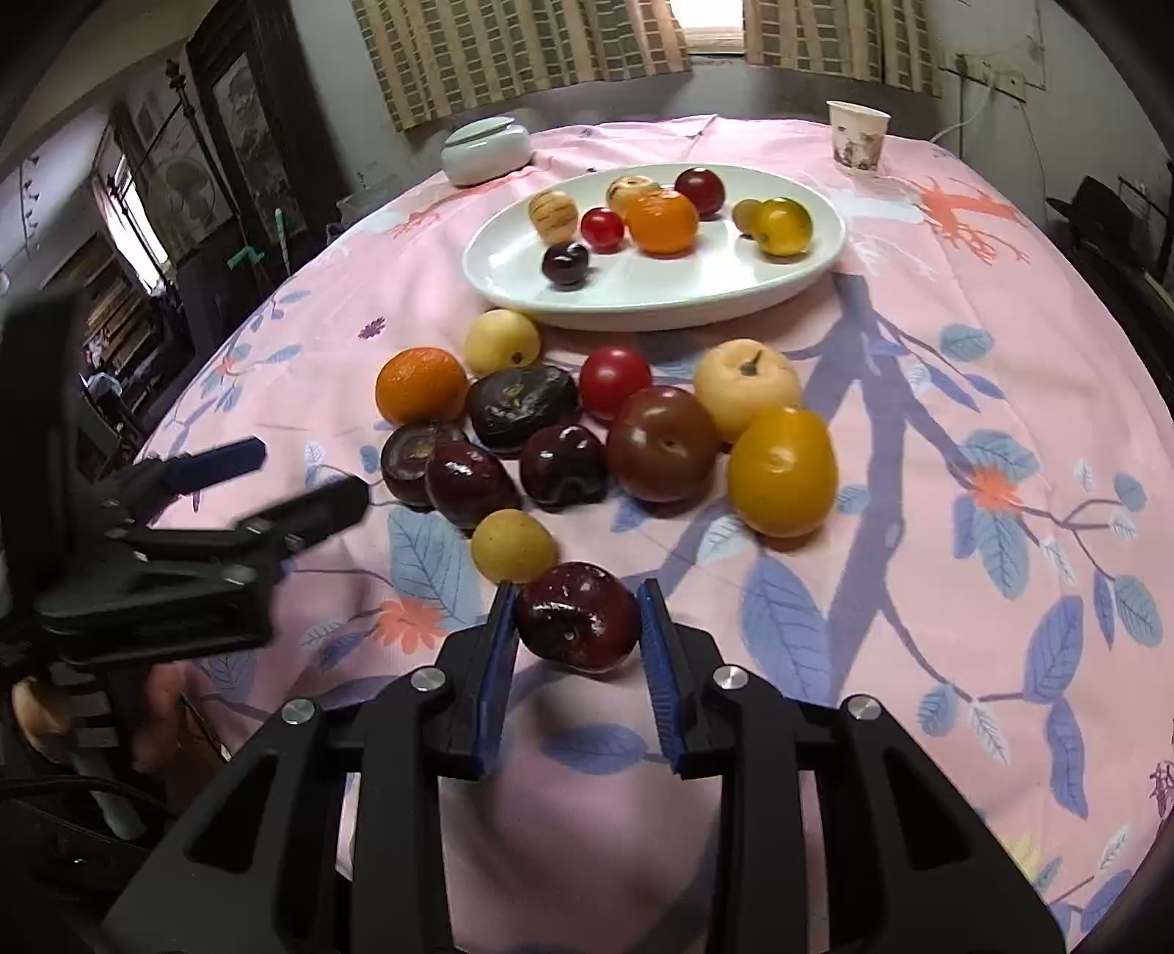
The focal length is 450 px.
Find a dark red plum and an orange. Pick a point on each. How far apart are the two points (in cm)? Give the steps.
Dark red plum: pixel (577, 617), depth ≈ 11.2 cm
Orange: pixel (660, 221), depth ≈ 24.6 cm
Offset across the image ≈ 20.2 cm
Depth offset = 24.6 − 11.2 = 13.4 cm
Total distance = √(offset across the image² + depth offset²) = √(20.2² + 13.4²) = 24.2 cm
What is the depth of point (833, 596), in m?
0.127
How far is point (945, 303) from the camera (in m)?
0.194
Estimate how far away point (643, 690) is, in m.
0.119
